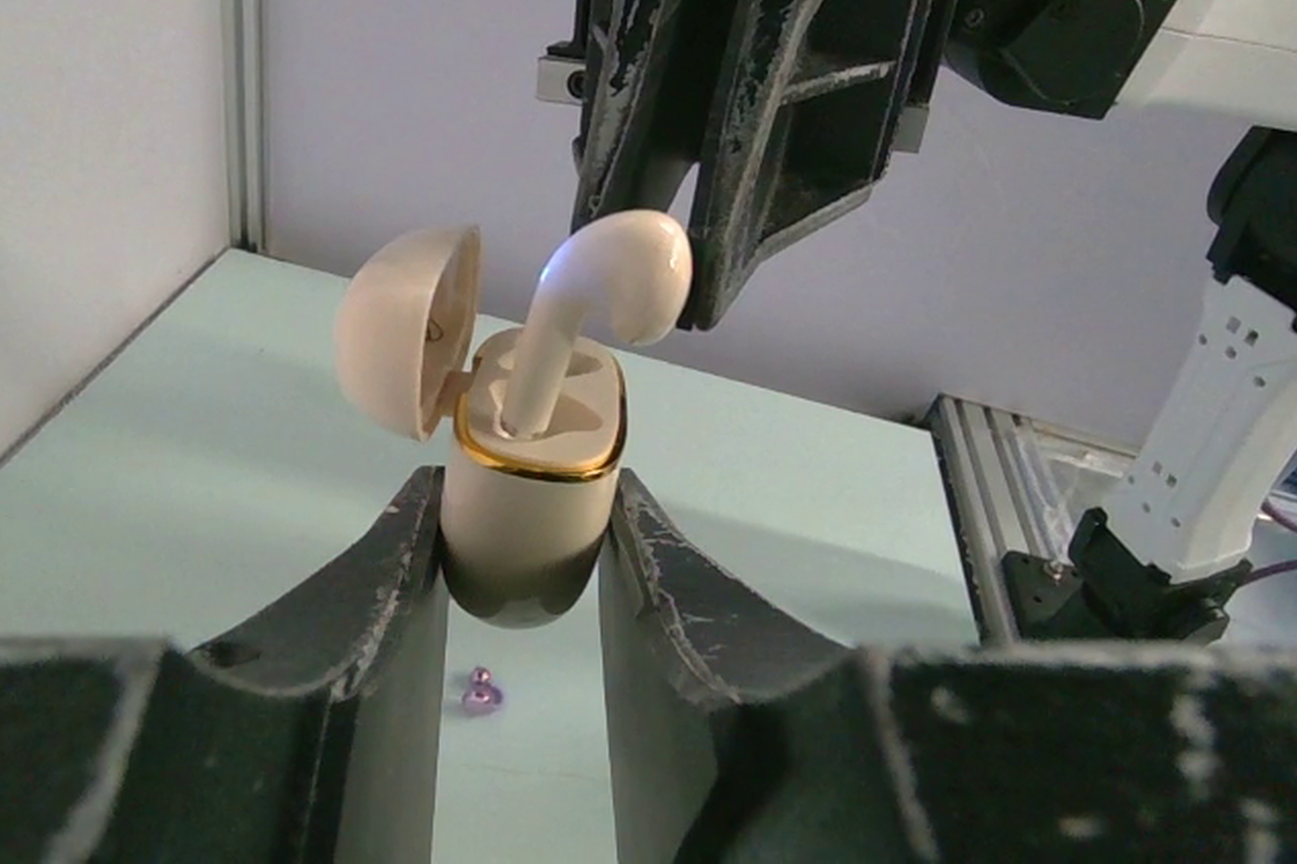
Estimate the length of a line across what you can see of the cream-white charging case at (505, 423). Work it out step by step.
True span ≈ 5.2 cm
Edge pixels: (404, 235), (588, 579)
Span in pixels = √((588 - 404)² + (579 - 235)²) = 390 px
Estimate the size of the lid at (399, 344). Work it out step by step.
True span ≈ 2.7 cm
Edge pixels: (378, 424), (431, 228)
Span in pixels = √((431 - 378)² + (424 - 228)²) = 203 px
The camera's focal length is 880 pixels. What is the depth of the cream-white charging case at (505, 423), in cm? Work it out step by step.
Depth = focal length · true span / span in pixels = 880 · 5.2 / 390 = 11.7 cm
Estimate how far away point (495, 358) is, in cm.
11.8
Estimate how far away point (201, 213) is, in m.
0.811
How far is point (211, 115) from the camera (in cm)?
78.3
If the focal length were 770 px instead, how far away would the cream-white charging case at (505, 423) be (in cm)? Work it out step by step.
Depth = focal length · true span / span in pixels = 770 · 5.2 / 390 = 10.3 cm
